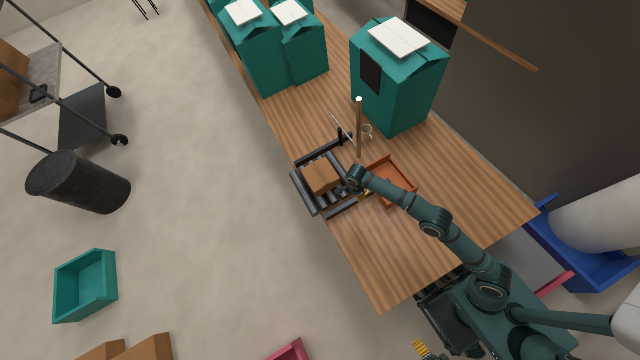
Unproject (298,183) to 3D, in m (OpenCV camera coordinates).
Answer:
(-0.139, 0.023, 1.498)

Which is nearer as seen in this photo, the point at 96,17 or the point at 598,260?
the point at 598,260

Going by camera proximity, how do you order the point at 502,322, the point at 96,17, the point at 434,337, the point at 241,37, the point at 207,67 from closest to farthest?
the point at 502,322 < the point at 241,37 < the point at 434,337 < the point at 207,67 < the point at 96,17

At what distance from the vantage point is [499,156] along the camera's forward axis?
215.0cm

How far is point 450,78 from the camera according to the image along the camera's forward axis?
2.21m

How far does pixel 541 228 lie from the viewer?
193.7 centimetres

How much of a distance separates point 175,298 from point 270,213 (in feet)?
3.79

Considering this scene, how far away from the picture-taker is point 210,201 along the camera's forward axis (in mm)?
2563

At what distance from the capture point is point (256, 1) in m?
1.74

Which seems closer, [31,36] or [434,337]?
[434,337]

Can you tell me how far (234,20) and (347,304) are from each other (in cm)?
229.3

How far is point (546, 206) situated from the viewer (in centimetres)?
197.6

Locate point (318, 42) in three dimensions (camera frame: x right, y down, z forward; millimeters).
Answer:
(-11, -1045, 1756)

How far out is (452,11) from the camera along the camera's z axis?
1.91 meters

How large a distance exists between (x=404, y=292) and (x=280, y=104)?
1.60 metres

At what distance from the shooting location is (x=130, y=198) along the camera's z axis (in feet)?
9.01

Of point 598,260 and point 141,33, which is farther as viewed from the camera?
point 141,33

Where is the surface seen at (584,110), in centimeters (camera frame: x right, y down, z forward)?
(163.1, -42.8, 142.5)

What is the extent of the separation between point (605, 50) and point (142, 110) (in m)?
4.71

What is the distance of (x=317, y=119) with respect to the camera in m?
1.79

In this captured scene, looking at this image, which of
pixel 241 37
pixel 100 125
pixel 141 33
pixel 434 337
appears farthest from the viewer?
pixel 141 33

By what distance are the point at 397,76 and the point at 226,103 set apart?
2.70 metres

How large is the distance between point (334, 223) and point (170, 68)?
4064 millimetres
